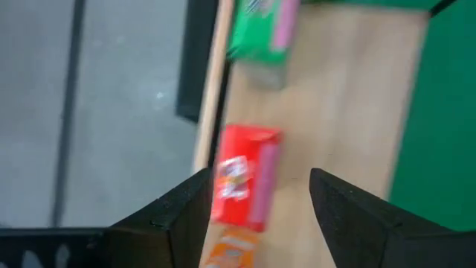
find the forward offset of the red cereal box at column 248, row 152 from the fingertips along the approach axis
51 mm
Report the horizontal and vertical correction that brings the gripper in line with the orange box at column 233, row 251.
17 mm to the left, then 141 mm down
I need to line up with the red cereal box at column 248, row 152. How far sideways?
5 mm to the left
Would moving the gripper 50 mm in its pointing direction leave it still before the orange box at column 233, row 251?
yes
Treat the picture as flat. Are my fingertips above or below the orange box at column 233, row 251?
above
